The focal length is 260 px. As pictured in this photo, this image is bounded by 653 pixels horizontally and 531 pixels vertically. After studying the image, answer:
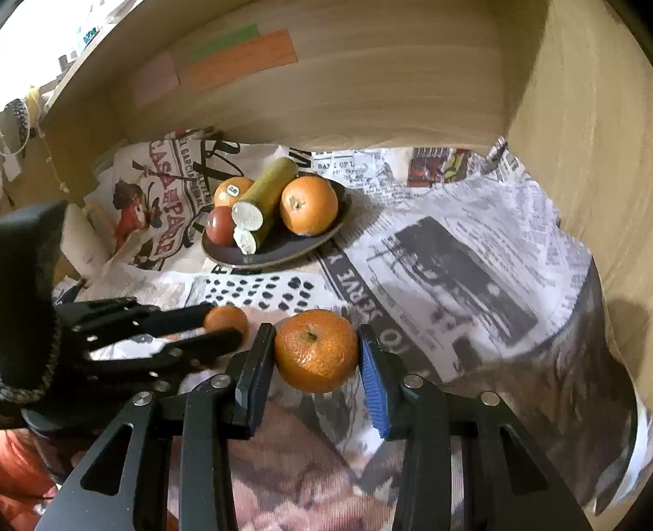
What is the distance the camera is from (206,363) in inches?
5.37

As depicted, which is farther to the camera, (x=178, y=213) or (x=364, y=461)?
(x=178, y=213)

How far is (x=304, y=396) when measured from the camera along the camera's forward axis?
0.505ft

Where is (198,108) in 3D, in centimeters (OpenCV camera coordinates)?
(-24.2, -30.5, 39.7)

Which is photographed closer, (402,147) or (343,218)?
(343,218)

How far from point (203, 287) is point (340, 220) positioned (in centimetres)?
17.1

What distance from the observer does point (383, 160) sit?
0.397m

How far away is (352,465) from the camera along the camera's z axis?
4.57 inches

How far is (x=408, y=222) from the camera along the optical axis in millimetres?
286

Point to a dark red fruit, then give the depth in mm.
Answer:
(220,226), 283 mm

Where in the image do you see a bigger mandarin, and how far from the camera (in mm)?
(316,350), 96 mm

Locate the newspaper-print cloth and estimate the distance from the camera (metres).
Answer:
[449, 259], 0.235 metres

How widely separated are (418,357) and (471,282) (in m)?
0.093

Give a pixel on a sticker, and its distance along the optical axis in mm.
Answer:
(232, 190), 310 mm

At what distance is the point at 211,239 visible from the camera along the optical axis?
29.2 centimetres

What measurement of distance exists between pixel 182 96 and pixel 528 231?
0.610 m

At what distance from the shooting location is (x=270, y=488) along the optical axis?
11.1 cm

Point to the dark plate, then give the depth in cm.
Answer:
(309, 246), 26.1 cm

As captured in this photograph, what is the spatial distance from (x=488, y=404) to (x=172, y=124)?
62.2 cm

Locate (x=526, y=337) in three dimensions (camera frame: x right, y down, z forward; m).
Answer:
(0.156, 0.054, 0.155)

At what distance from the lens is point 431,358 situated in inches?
6.24
